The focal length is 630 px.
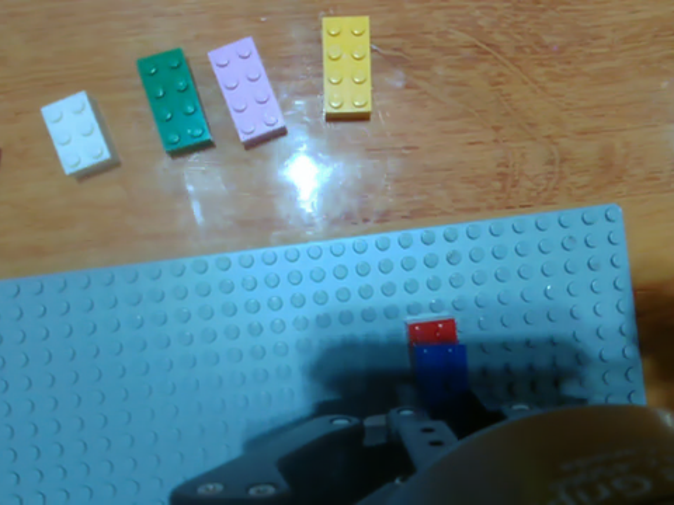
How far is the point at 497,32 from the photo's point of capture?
0.227 meters

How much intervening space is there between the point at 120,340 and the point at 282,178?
7.9 cm

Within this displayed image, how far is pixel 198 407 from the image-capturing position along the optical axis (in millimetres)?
217

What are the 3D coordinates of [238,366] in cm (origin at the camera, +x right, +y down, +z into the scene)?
(-3.4, 4.0, 21.9)

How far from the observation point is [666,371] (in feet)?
0.740

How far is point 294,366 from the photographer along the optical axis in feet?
0.719

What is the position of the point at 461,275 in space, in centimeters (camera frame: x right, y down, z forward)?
(4.3, 0.8, 22.1)

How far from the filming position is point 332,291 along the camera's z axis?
22.0 cm

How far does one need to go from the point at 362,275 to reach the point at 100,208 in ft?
0.312

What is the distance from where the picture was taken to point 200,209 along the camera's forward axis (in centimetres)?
22.4

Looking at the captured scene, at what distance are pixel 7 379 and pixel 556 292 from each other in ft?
0.628

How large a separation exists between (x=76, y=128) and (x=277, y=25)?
0.078 m

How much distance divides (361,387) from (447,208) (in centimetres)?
7.0

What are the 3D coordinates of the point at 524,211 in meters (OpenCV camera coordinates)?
(0.066, -0.015, 0.226)

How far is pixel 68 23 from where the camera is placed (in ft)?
0.734

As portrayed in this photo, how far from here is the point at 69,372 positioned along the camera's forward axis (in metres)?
0.218

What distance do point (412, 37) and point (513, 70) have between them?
0.124 ft

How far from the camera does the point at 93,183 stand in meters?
0.223
